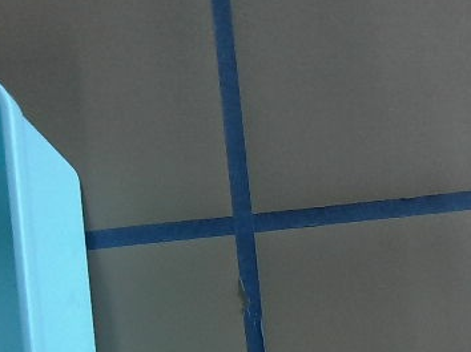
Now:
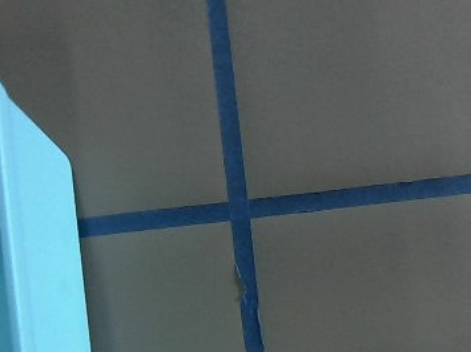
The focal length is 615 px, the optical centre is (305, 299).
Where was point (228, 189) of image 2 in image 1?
[232, 203]
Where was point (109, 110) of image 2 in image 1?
[117, 126]
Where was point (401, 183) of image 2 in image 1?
[402, 200]
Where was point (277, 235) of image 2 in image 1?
[280, 249]
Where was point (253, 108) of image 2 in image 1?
[258, 125]
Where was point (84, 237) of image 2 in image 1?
[92, 249]
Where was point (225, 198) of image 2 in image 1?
[230, 212]
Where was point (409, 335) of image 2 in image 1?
[409, 348]
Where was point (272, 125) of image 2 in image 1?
[276, 142]
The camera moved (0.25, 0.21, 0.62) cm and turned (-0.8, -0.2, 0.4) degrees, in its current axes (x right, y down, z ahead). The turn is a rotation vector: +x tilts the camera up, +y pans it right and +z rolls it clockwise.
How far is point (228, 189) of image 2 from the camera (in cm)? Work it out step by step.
Same point in image 1: (232, 203)
Lens distortion: small
Without the rotation = (232, 203) rotated by (0.8, 0.2, -0.4) degrees = (233, 195)
Parallax in y = 195 − 189 = 6 px, too small to triangulate
Depth ≈ 32.3 cm
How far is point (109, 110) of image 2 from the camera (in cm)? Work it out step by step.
Same point in image 1: (117, 126)
Lens distortion: small
Without the rotation = (117, 126) rotated by (0.8, 0.2, -0.4) degrees = (117, 118)
Parallax in x = 117 − 109 = 8 px, too small to triangulate
Depth ≈ 32.1 cm
